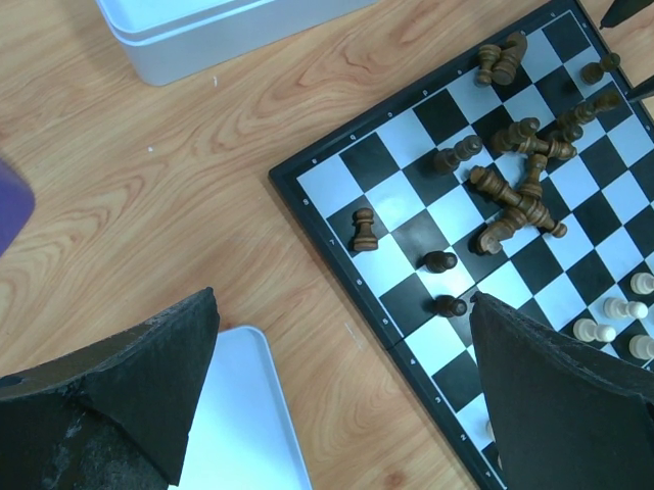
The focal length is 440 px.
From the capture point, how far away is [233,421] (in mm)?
288

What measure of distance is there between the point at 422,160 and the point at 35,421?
279 mm

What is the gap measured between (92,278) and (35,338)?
0.160ft

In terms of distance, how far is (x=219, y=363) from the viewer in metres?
0.289

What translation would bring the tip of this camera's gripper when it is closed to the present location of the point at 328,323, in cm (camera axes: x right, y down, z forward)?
(-0.5, 3.5, 15.5)

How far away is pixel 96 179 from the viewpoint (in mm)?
291

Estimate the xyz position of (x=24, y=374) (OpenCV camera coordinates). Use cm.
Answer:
(-5.5, 2.4, 8.2)

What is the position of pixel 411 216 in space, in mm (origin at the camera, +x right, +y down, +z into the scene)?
(58, -19, 302)

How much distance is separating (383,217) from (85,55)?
0.224 meters

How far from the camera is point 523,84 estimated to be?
12.69 inches

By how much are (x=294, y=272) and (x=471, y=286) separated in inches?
4.86

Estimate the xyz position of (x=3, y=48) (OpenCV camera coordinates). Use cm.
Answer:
(-20.6, -12.5, 29.0)

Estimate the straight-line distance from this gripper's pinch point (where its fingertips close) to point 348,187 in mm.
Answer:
160

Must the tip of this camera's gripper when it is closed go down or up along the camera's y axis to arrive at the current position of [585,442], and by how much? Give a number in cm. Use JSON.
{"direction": "down", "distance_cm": 1.7}

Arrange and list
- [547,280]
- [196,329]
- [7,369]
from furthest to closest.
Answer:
[547,280], [7,369], [196,329]

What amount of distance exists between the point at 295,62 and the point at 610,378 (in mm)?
294

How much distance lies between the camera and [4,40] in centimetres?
29.1

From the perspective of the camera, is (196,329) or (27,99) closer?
(196,329)

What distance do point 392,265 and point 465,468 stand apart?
0.484 feet

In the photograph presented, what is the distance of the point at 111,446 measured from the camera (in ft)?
0.270

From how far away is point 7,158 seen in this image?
0.285 m

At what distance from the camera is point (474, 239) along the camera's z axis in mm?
307

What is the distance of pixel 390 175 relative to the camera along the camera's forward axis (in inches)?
11.90

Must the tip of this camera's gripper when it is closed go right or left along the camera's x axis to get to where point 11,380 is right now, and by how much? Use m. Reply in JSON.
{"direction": "left", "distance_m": 0.060}

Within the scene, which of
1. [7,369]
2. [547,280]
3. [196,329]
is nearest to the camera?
[196,329]

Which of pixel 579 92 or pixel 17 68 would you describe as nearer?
pixel 17 68
